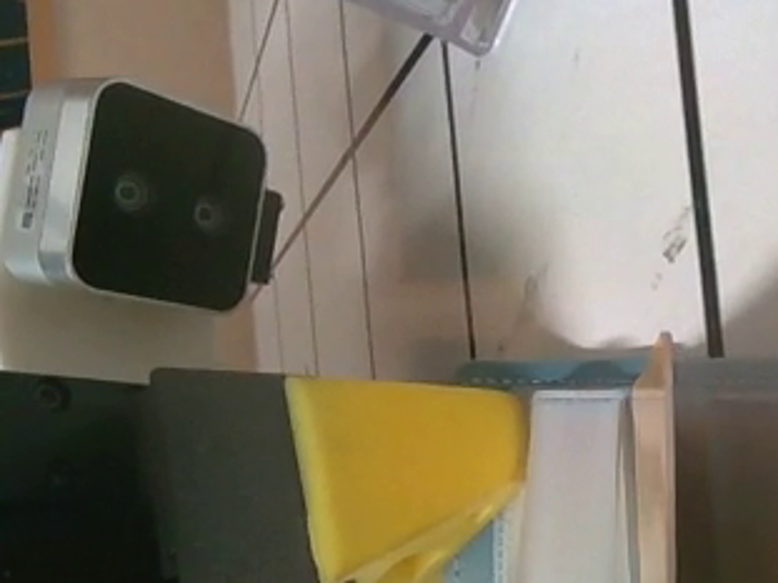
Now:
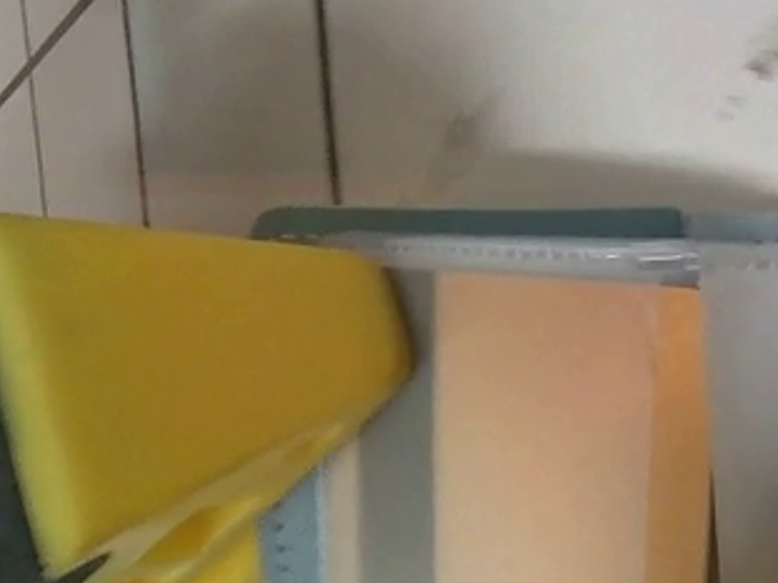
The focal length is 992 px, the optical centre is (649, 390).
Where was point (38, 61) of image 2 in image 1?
[309, 215]
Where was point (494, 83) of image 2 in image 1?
[545, 255]
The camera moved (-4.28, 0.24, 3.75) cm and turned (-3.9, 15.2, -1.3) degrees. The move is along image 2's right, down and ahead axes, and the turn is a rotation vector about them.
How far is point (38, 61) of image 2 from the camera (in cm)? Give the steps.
In image 1: (309, 215)
Lens distortion: too large to triangulate
Estimated depth ≈ 29.5 cm
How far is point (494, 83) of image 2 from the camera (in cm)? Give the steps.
In image 1: (545, 255)
Lens distortion: small
Corrected for the turn = (545, 255) rotated by (3.9, -15.2, 1.3) degrees = (266, 168)
Disparity in x = 266 − 494 = -228 px
Pixels from centre = 266 − 649 = -383 px
Depth = (focal length × move right − pixels from centre × move ahead) ÷ disparity = (992 × (-4.28) − (-383) × 3.75) ÷ (-228) = (-4245.76 − (-1436.25)) ÷ (-228) = -2809.51 ÷ (-228) = 12.3 cm
